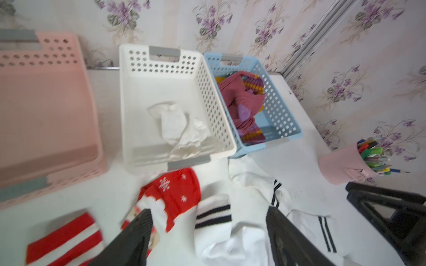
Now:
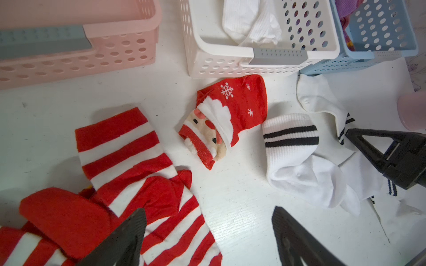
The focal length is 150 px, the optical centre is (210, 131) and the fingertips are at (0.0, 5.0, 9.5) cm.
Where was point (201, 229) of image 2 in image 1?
out of view
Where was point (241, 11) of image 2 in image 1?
[173, 126]
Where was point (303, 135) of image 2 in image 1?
[220, 215]
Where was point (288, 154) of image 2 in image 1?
[209, 233]
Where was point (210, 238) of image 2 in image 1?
out of view
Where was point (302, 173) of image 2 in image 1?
[233, 247]
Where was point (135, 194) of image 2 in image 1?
out of view
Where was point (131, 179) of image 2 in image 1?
out of view
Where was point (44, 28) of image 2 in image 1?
[20, 183]
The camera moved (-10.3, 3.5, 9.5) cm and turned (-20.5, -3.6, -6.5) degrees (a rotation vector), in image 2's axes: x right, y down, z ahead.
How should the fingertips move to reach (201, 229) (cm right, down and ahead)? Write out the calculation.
In image 1: out of view, so can't triangulate
Estimated depth ≈ 19.6 cm
Right of the camera ≈ -1.1 cm
Down from the camera ≈ 12.1 cm
Offset = (right, down, depth) − fingertips = (-1.1, 12.1, 19.6) − (0.0, 5.0, 9.5) = (-1.1, 7.1, 10.1) cm
Between the fingers? no
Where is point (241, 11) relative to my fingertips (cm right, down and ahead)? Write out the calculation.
In image 1: (173, 126)
Lens distortion: small
Without the rotation = (173, 126) rotated by (20.5, 3.6, 6.5) degrees = (184, 66)
Shift in x = 184 − 241 = -57 px
Pixels from centre = 184 − 210 = -26 px
Depth = (focal length × move right − pixels from centre × move ahead) / shift = (150 × (-10.3) − (-26) × 9.5) / (-57) = (-1545 − (-247)) / (-57) = -1298 / (-57) = 22.8 cm
Right of the camera ≈ 4.7 cm
Down from the camera ≈ -17.2 cm
Offset = (right, down, depth) − fingertips = (4.7, -17.2, 22.8) − (0.0, 5.0, 9.5) = (4.7, -22.2, 13.3) cm
Between the fingers? no
